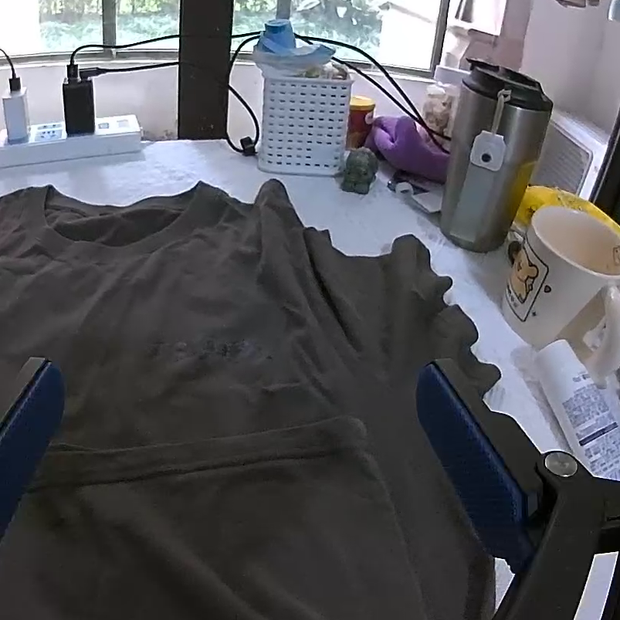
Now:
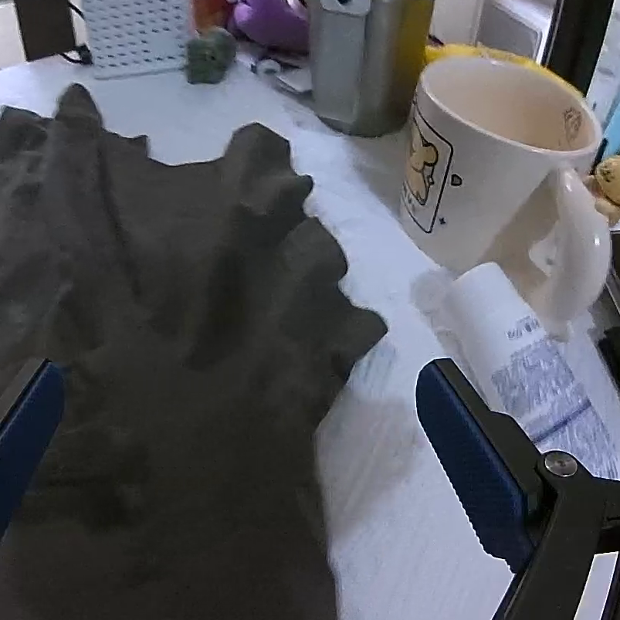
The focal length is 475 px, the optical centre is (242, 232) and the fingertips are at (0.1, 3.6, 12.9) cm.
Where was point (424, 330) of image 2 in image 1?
[518, 379]
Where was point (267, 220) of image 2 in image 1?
[426, 303]
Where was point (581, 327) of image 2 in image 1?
[612, 382]
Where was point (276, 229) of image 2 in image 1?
[431, 309]
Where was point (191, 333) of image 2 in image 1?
[388, 367]
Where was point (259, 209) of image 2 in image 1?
[423, 295]
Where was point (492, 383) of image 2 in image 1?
[563, 406]
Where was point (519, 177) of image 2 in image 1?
[583, 289]
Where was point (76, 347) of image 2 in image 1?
[310, 370]
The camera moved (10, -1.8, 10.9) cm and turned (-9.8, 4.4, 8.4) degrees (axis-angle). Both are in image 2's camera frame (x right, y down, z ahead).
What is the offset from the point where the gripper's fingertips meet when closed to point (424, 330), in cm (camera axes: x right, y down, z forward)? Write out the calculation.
Same point in image 1: (518, 379)
Lens distortion: too large to triangulate
Estimated depth: about 19.7 cm
Right of the camera: about 8.1 cm
Down from the camera: about 4.3 cm
From the fingertips = (right, down, depth) - fingertips = (8.1, 4.3, 19.7) - (0.1, 3.6, 12.9) = (8.0, 0.7, 6.8) cm
Would closing now pinch that exact spot? no
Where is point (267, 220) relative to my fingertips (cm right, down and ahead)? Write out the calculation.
Same point in image 1: (426, 303)
Lens distortion: too large to triangulate
Estimated depth: about 23.0 cm
Right of the camera = (x - centre x) * depth / focal length = (267 - 242) * 23.0 / 475 = 1.2 cm
Down from the camera = (y - centre y) * depth / focal length = (220 - 232) * 23.0 / 475 = -0.6 cm
From the fingertips = (right, down, depth) - fingertips = (1.2, -0.6, 23.0) - (0.1, 3.6, 12.9) = (1.1, -4.2, 10.1) cm
Would closing now pinch that exact spot? no
